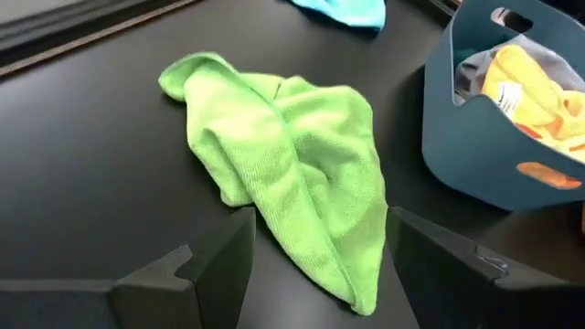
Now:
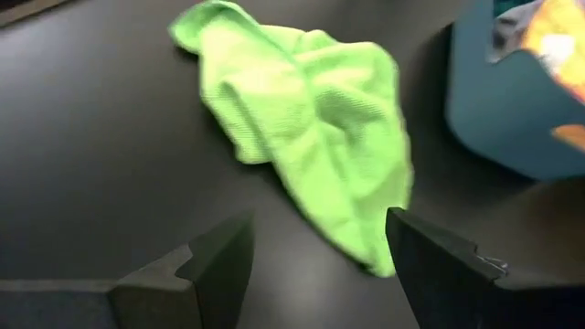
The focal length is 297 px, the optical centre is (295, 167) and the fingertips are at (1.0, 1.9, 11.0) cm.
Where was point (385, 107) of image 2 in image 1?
[360, 148]
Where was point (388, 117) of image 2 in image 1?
[363, 157]
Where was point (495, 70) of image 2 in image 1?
[460, 113]
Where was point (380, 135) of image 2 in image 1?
[357, 175]
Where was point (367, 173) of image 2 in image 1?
[346, 211]
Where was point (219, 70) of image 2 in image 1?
[202, 117]
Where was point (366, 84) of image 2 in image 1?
[342, 126]
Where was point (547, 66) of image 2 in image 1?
[504, 110]
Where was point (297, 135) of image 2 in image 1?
[277, 177]
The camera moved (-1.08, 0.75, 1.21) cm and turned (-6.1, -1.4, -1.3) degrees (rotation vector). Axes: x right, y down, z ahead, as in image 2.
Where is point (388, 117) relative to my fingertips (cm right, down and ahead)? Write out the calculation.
In image 1: (363, 157)
Lens distortion: small
Without the rotation = (363, 157) rotated by (6.1, 1.4, 1.3) degrees = (372, 127)
Shift in x = 372 − 388 = -16 px
Pixels from centre = 372 − 295 = 77 px
Depth = (focal length × move right − pixels from centre × move ahead) ÷ shift = (297 × (-1.08) − 77 × 1.21) ÷ (-16) = (-320.76 − 93.17) ÷ (-16) = -413.93 ÷ (-16) = 25.9 cm
Right of the camera = (x − centre x) × depth ÷ focal length = (388 − 295) × 25.9 ÷ 297 = 8.1 cm
Down from the camera = (y − centre y) × depth ÷ focal length = (117 − 167) × 25.9 ÷ 297 = -4.4 cm
Offset = (right, down, depth) − fingertips = (8.1, -4.4, 25.9) − (1.0, 1.9, 11.0) = (7.1, -6.3, 14.9) cm
Would the fingertips close on that exact spot? no
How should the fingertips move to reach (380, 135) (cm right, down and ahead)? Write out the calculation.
In image 1: (357, 175)
Lens distortion: small
Without the rotation = (357, 175) rotated by (6.1, 1.4, 1.3) degrees = (365, 145)
Shift in x = 365 − 380 = -15 px
Pixels from centre = 365 − 295 = 70 px
Depth = (focal length × move right − pixels from centre × move ahead) ÷ shift = (297 × (-1.08) − 70 × 1.21) ÷ (-15) = (-320.76 − 84.7) ÷ (-15) = -405.46 ÷ (-15) = 27.0 cm
Right of the camera = (x − centre x) × depth ÷ focal length = (380 − 295) × 27.0 ÷ 297 = 7.7 cm
Down from the camera = (y − centre y) × depth ÷ focal length = (135 − 167) × 27.0 ÷ 297 = -2.9 cm
Offset = (right, down, depth) − fingertips = (7.7, -2.9, 27.0) − (1.0, 1.9, 11.0) = (6.7, -4.8, 16.0) cm
Would the fingertips close on that exact spot? no
